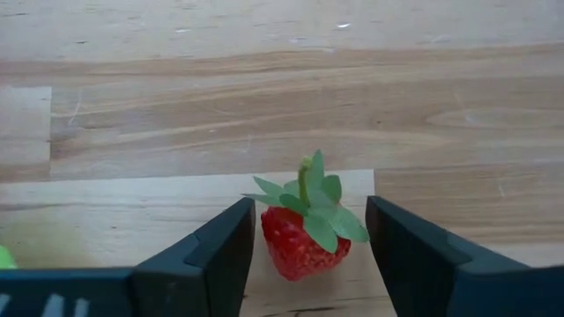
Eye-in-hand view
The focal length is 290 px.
Let me know whether the surface at (474, 139) is farther from the camera than 50 millimetres.
Answer:
yes
Depth reading at the strawberry at (300, 242) (mm)? No need to be exact.
Answer:
95
Determine whether the surface at (299, 302) is positioned at a distance of less than 80 millimetres from the camera.
Answer:
no
Tell me how far into the scene the surface at (17, 117) sits, measured from the camera. Use mm. No need to be exact.
Answer:
132
Depth-wise, which is further back, the surface at (142, 138) or the surface at (370, 198)?
Answer:
surface at (142, 138)
Is the surface at (490, 177) less than 70 millimetres away from where the picture was taken?
Answer:
no
In the actual world, the surface at (464, 158) is how far from the strawberry at (300, 242) (mm)? No need to be exact.
Answer:
79
